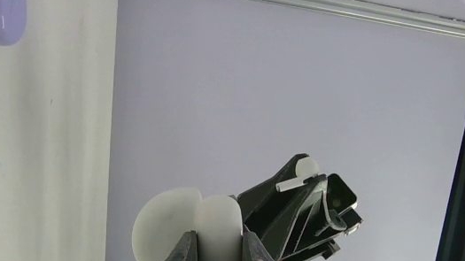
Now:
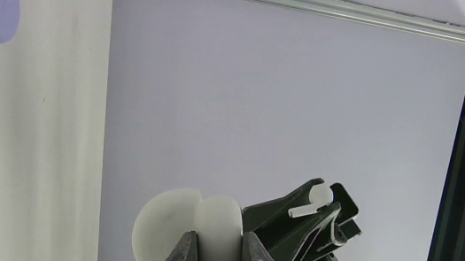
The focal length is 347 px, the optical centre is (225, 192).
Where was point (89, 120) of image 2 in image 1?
[95, 121]
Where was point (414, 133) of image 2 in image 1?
[422, 131]
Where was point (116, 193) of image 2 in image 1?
[122, 194]
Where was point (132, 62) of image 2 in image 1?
[137, 63]
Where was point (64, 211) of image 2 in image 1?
[71, 212]
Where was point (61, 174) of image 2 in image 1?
[68, 175]
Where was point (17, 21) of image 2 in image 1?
[24, 23]
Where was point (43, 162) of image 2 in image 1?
[51, 163]
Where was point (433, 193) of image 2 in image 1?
[441, 191]
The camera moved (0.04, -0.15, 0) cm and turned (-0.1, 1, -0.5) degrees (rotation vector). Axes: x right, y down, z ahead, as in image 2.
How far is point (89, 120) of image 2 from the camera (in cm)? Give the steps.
Match in image 1: (95, 121)
Lens distortion: small
Corrected for the turn = (95, 121) rotated by (0.1, -1, 0.5) degrees = (89, 119)
Parallax in y = 119 - 120 = -1 px, too small to triangulate
Depth: about 54.3 cm
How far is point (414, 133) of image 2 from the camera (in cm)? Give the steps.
Match in image 1: (422, 131)
Lens distortion: small
Corrected for the turn = (422, 131) rotated by (0.1, -1, 0.5) degrees = (415, 133)
Parallax in x = 415 - 414 = 1 px, too small to triangulate
Depth: about 92.5 cm
